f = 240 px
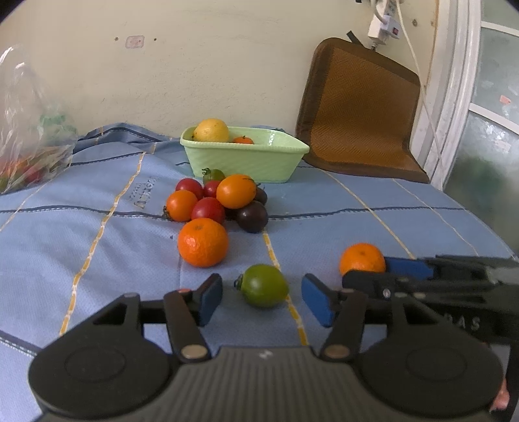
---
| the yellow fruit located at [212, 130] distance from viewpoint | 35.5 centimetres |
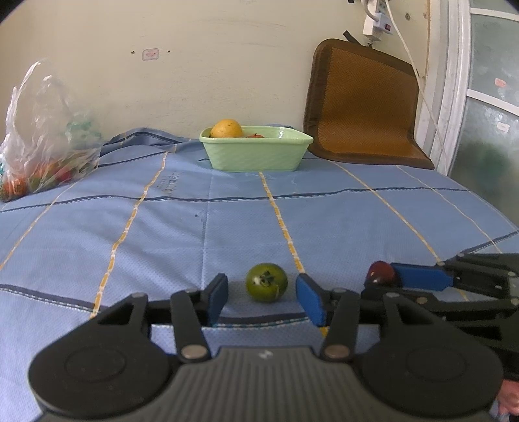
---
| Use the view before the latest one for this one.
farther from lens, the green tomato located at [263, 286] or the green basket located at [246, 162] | the green basket |
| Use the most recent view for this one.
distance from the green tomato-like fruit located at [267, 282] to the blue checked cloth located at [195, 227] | 11.0 centimetres |
